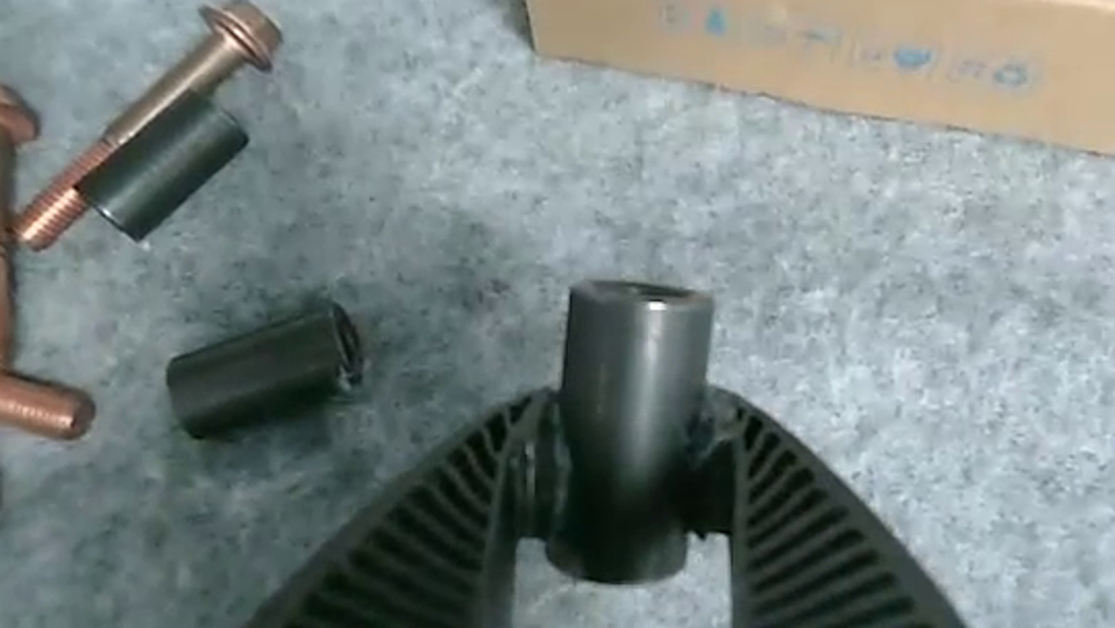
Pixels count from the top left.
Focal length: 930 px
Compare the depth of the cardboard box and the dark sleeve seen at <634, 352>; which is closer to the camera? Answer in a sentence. I'd say the dark sleeve.
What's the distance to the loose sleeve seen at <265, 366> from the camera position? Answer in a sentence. It's roughly 184 mm from the lens.
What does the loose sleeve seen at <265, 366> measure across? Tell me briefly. roughly 18 mm
